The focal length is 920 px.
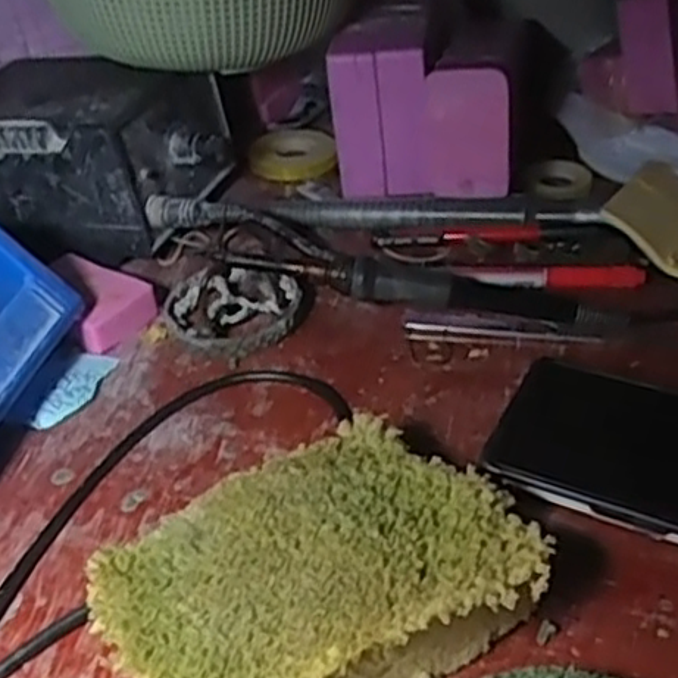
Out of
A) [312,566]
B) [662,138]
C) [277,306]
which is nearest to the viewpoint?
[312,566]

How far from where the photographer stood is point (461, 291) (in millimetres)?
443

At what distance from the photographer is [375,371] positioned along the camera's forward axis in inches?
17.06

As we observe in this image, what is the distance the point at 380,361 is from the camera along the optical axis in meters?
0.44

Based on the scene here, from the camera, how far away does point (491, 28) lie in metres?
0.60

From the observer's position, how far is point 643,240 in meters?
0.47

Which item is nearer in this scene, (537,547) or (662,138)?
(537,547)

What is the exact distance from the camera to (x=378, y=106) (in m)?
0.53

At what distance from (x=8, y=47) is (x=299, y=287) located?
0.983 ft

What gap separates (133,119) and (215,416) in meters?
0.18

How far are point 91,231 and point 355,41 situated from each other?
186 mm

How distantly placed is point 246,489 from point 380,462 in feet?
0.17

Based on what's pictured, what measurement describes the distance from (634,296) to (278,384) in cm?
18.7

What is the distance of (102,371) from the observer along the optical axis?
45.3 cm

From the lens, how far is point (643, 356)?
1.400ft

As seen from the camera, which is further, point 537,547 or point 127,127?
point 127,127

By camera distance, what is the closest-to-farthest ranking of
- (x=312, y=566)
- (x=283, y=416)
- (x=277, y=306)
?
(x=312, y=566), (x=283, y=416), (x=277, y=306)

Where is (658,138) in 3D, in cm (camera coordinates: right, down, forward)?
(18.6, -11.6, 52.7)

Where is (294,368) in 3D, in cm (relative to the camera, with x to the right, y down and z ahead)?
(-2.1, 1.4, 44.2)

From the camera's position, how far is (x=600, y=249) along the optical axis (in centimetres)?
49.5

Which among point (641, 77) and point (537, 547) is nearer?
point (537, 547)

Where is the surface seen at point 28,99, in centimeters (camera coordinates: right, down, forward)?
(-17.5, -13.6, 51.9)

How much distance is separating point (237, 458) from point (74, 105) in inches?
9.14
